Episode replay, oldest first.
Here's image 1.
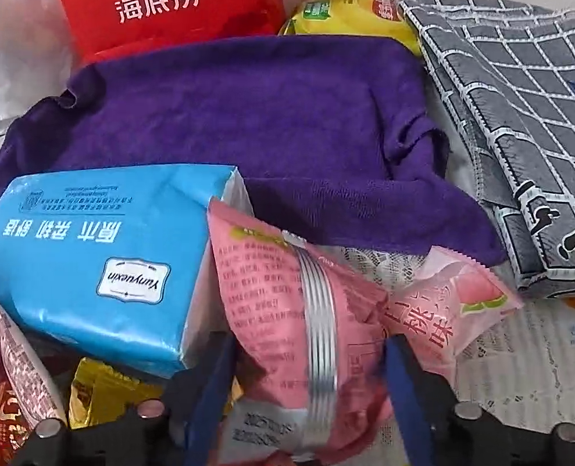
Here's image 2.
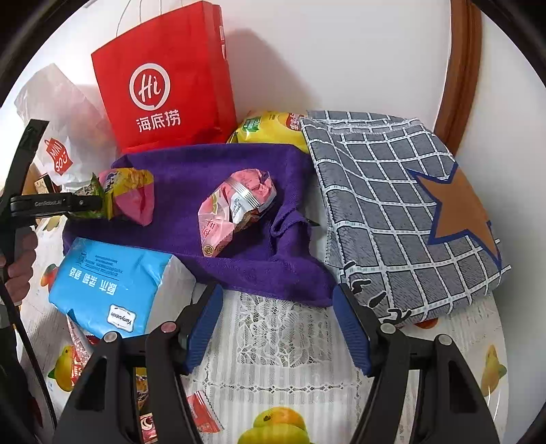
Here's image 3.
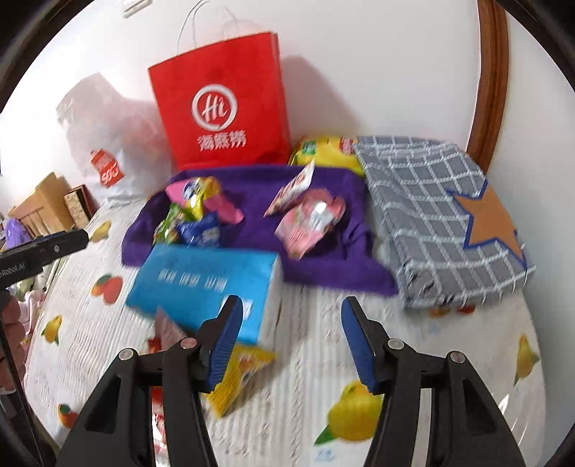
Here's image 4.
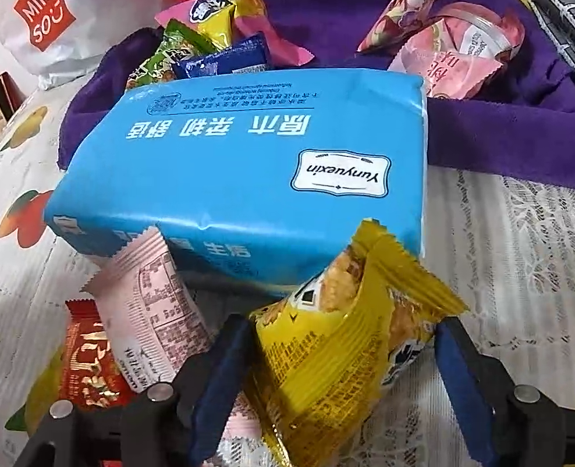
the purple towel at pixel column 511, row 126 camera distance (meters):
0.134
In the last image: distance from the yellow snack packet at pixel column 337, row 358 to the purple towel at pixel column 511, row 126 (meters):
0.130
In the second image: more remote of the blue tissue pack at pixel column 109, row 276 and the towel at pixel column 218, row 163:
towel
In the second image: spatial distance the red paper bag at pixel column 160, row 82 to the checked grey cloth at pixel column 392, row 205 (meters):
0.362
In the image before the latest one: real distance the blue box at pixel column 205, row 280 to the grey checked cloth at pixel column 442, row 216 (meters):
0.325
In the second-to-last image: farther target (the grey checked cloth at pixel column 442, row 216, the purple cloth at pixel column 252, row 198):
purple cloth
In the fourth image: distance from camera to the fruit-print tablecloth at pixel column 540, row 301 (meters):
0.117
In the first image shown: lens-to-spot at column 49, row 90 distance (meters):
0.338
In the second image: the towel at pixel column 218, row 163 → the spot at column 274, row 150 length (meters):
0.091
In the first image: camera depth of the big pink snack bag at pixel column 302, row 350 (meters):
0.099
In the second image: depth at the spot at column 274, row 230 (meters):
0.188
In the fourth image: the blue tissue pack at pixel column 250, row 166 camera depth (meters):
0.109
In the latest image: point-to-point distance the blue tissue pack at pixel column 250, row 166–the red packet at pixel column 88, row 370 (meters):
0.104
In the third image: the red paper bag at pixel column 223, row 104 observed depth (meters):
0.295
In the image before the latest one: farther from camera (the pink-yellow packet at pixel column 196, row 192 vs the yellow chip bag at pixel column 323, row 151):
yellow chip bag
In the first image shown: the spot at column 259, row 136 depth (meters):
0.247
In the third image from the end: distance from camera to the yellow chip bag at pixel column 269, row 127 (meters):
0.312
